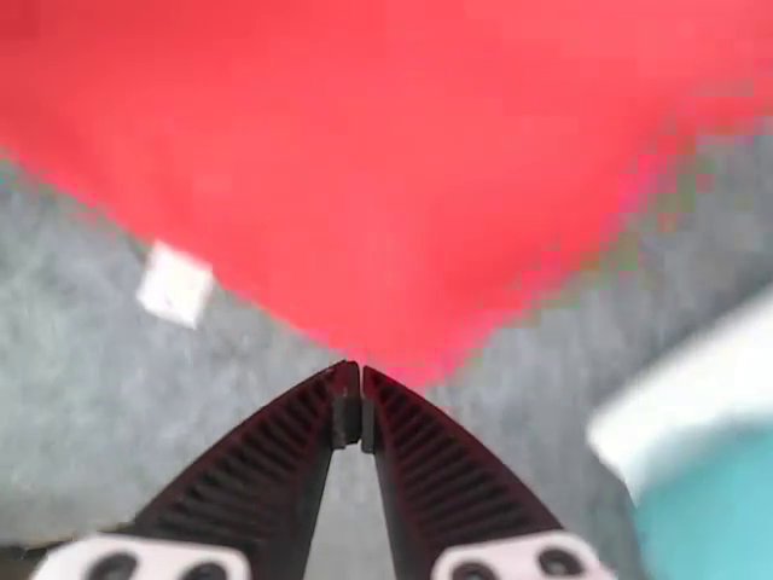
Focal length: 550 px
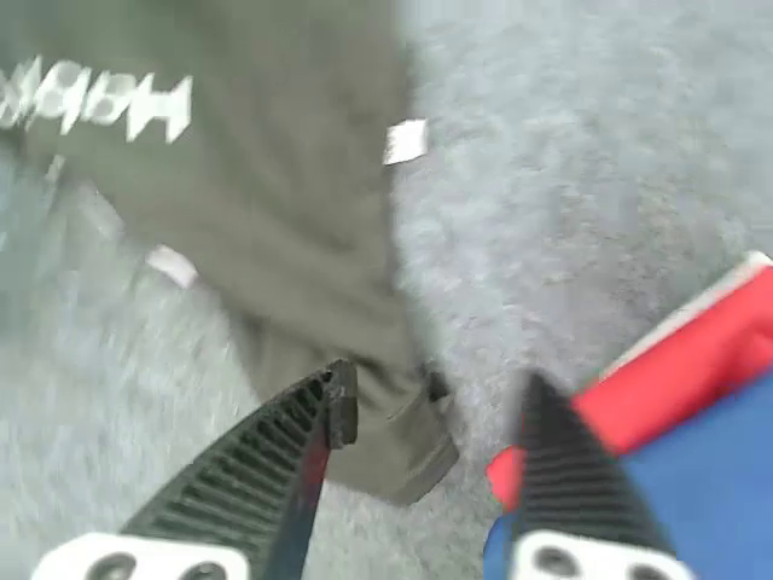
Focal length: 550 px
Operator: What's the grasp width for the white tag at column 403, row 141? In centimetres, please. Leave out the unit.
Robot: 1.8
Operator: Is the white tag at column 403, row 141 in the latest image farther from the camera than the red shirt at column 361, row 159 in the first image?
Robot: yep
